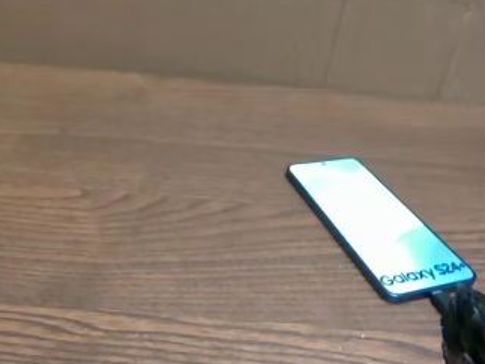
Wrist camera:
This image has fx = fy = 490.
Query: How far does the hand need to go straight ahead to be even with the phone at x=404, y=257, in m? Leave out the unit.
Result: 0.206
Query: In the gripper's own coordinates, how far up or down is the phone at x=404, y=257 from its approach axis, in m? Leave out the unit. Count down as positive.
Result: 0.153
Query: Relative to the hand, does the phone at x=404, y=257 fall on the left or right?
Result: right
